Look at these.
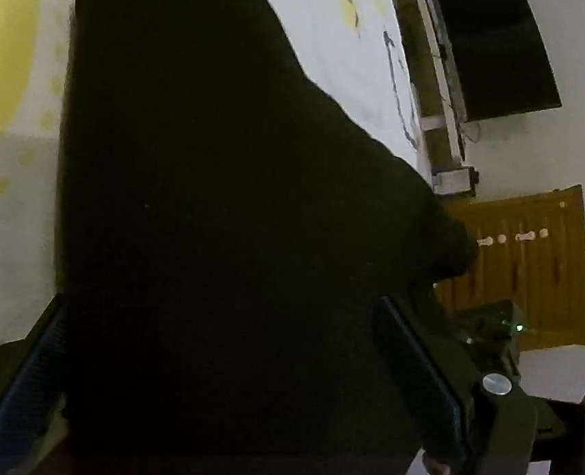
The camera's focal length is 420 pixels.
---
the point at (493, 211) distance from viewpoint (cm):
154.4
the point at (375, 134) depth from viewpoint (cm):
49.1
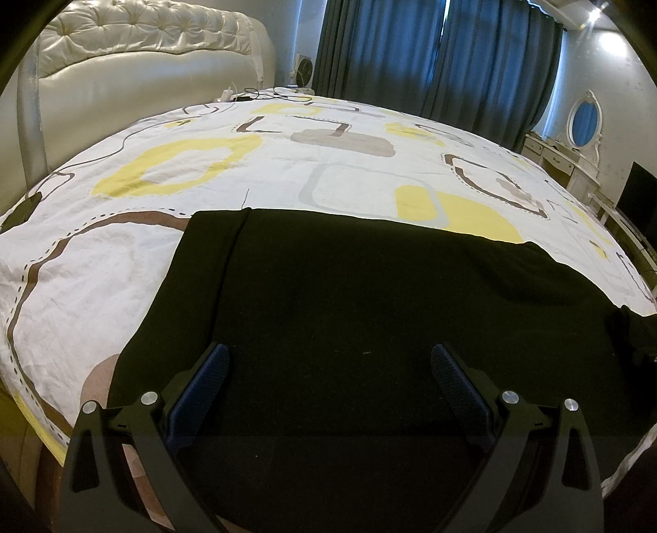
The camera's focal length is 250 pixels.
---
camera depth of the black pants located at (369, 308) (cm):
13.2
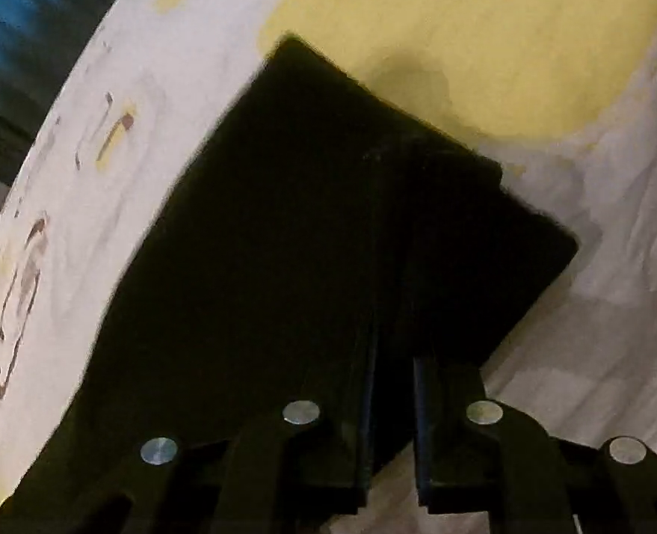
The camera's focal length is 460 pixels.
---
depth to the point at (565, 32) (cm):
12.4
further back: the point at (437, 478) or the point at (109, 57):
point at (109, 57)
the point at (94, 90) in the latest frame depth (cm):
71.6
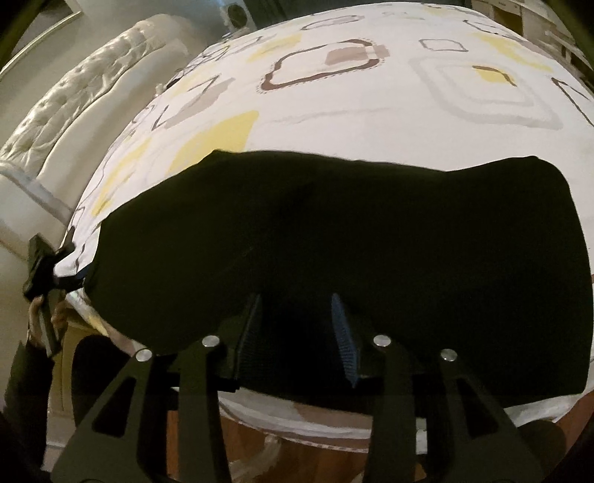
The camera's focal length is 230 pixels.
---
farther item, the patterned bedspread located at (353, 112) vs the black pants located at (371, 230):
patterned bedspread
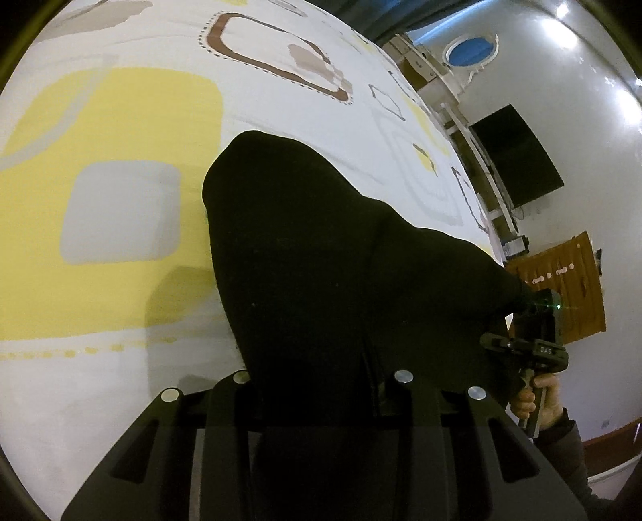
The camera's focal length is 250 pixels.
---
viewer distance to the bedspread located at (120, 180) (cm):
9.2
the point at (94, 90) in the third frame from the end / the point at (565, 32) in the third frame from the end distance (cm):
81.7
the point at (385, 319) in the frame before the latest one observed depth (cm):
12.6
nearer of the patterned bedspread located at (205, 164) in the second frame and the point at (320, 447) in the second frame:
point at (320, 447) in the second frame
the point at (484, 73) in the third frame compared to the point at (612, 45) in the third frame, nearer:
point at (612, 45) in the third frame
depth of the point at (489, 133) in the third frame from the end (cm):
13.3
